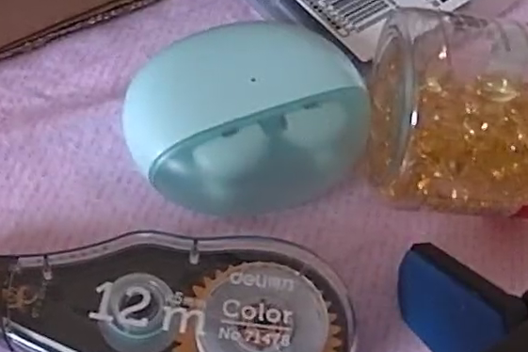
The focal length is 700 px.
Query: How wide is the mint earbud case @ (245, 120) where the fingers would close on it (centimetres)?
Result: Around 5.8 centimetres
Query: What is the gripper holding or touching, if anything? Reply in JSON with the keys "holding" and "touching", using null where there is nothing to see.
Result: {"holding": null, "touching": null}
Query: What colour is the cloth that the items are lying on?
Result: The cloth is pink.
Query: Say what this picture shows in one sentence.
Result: Several small items lie on a pink cloth, including a rounded mint case with a see-through front, a deli correction tape, a clear jar of shiny amber bits and a blue and black object.
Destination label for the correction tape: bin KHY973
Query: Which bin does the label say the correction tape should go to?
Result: Bin KHY973
